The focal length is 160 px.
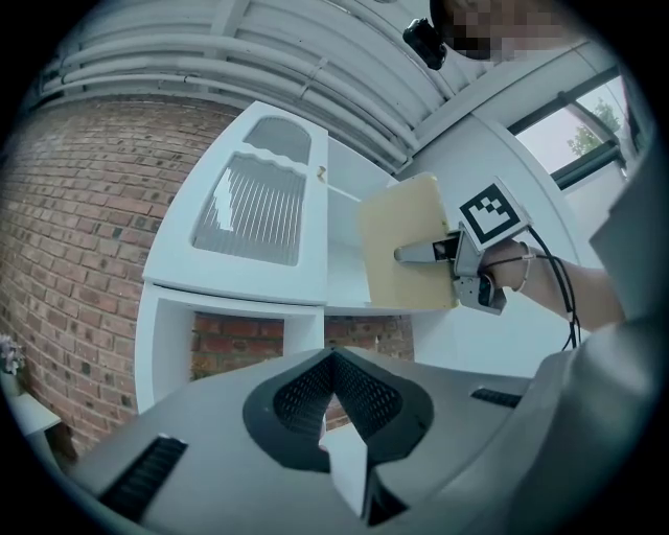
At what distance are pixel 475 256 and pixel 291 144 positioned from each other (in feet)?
1.649

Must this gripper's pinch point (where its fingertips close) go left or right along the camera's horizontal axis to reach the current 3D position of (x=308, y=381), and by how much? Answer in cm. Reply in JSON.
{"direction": "left", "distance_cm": 2.3}

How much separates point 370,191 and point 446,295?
29.03 inches

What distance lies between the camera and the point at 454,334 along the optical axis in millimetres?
617

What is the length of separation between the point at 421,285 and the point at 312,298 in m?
0.186

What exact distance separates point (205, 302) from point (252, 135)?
1.378ft

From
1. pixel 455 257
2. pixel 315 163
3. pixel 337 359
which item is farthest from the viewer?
pixel 315 163

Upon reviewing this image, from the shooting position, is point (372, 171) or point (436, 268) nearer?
point (436, 268)

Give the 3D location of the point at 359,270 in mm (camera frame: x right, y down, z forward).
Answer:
(110, 9, 719)

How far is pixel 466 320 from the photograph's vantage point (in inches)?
28.94

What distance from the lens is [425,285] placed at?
0.231 metres

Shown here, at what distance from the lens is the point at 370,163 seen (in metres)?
0.640

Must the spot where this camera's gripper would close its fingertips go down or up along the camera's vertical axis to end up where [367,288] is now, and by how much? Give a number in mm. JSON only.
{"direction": "down", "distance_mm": 42}

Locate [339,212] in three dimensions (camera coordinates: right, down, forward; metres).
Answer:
(0.014, -0.186, 0.512)

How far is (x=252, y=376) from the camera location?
68 mm

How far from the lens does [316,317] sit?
27.9cm

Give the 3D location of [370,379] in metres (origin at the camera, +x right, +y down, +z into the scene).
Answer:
(0.018, 0.057, 0.069)

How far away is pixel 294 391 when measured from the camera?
6.6cm

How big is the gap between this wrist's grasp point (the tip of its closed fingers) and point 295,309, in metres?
0.169

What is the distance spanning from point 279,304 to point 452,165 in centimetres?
159.6

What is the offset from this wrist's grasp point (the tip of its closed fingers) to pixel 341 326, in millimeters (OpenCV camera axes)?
(19, 200, 549)

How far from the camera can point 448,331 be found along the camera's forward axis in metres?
0.639

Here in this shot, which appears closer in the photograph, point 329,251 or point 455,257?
point 455,257

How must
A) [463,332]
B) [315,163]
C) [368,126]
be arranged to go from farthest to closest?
[368,126] → [463,332] → [315,163]

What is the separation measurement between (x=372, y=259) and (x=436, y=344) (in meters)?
0.700

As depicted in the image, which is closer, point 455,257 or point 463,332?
point 455,257

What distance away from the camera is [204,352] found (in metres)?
0.359
